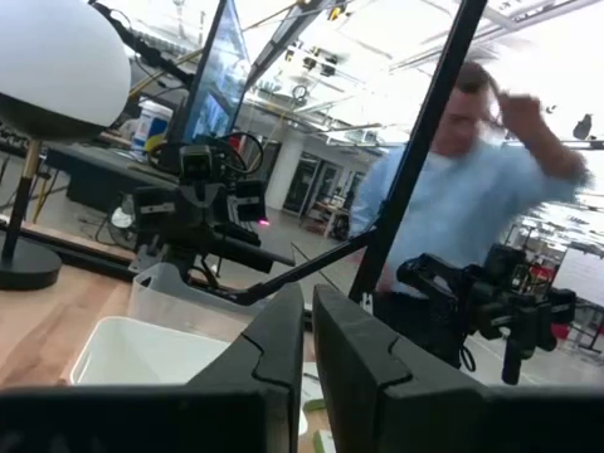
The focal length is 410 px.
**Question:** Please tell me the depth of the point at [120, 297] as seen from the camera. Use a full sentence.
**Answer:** Measured from the camera, the point at [120, 297] is 48.4 cm away.

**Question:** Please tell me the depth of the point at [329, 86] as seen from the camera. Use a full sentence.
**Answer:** Measured from the camera, the point at [329, 86] is 427.5 cm away.

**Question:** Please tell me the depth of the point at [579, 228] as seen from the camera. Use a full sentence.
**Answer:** Measured from the camera, the point at [579, 228] is 368.3 cm away.

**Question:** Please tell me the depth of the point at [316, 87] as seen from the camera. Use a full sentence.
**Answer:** Measured from the camera, the point at [316, 87] is 427.5 cm away.

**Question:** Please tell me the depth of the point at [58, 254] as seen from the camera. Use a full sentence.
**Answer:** Measured from the camera, the point at [58, 254] is 52.1 cm away.

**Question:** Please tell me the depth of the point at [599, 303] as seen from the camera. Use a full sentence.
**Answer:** Measured from the camera, the point at [599, 303] is 345.2 cm away.

